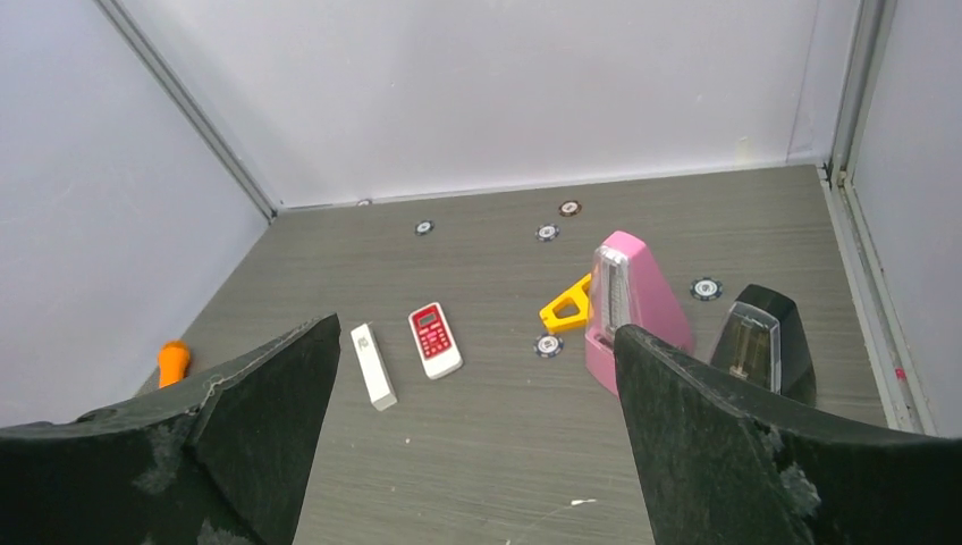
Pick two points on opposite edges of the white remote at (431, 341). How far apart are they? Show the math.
Real size ≈ 5.4 cm
Edges: (418, 347), (452, 334)
Size in the image = √((452 − 418)² + (347 − 334)²) = 36 px
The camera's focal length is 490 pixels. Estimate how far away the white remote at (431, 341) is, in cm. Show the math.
Distance = focal length × real size ÷ size in the image = 490 × 5.4 ÷ 36 = 73.5 cm
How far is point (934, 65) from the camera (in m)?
0.471
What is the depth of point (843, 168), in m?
0.727
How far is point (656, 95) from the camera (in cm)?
77.4
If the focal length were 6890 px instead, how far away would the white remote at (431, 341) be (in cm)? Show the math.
Distance = focal length × real size ÷ size in the image = 6890 × 5.4 ÷ 36 = 1033.5 cm
